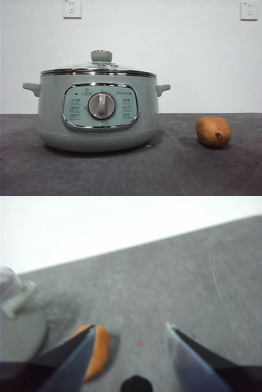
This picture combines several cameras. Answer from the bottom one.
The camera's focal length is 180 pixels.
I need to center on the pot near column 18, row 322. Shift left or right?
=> Left
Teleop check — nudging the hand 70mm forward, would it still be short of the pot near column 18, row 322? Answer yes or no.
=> Yes
